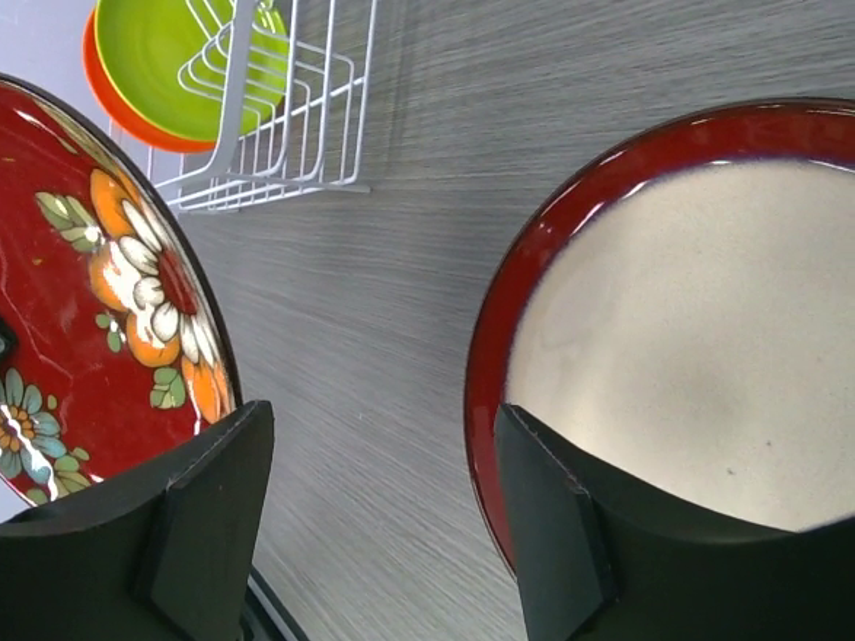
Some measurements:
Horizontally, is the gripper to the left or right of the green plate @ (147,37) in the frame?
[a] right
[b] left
a
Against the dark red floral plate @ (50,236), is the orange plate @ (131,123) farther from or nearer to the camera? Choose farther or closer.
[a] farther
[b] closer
a
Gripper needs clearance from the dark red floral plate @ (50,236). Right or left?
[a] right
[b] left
a
